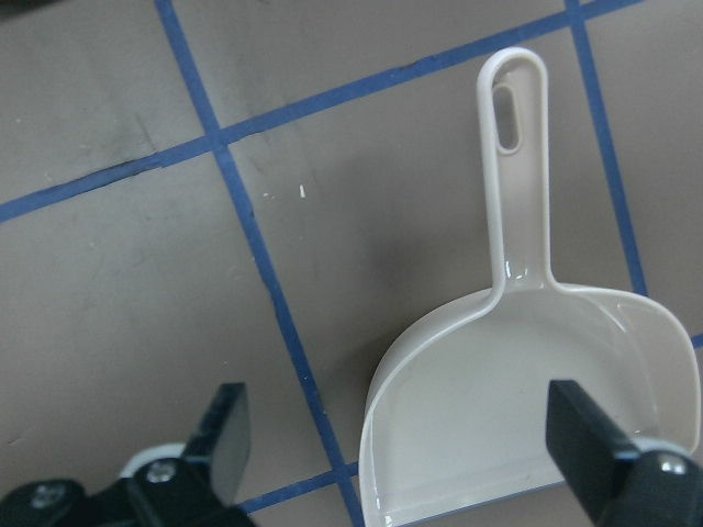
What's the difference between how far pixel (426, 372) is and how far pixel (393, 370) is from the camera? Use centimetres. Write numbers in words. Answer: Six centimetres
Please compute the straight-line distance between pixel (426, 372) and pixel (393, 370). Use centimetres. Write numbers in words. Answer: Seven centimetres
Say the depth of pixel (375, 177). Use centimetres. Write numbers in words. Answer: Thirty-three centimetres
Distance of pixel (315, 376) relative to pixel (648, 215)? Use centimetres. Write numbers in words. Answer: Twenty-five centimetres
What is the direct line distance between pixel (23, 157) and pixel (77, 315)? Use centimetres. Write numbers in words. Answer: Ten centimetres
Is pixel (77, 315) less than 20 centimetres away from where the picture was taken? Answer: No
